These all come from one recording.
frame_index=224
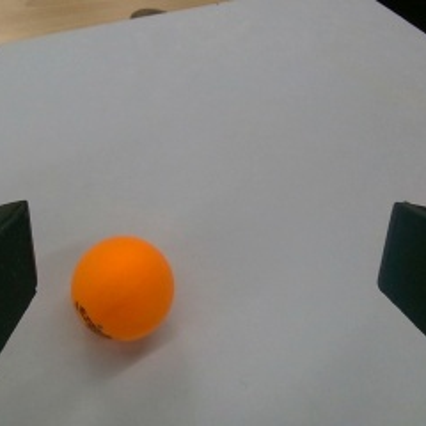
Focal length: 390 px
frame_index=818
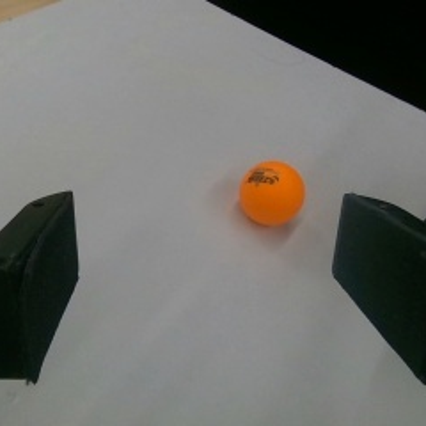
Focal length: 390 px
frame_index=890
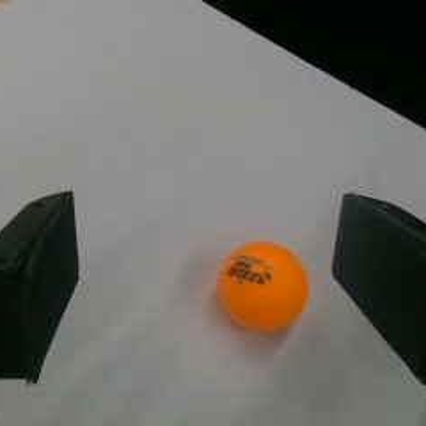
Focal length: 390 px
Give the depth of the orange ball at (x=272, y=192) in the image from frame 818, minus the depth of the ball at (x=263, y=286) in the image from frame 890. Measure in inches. 2.6 inches
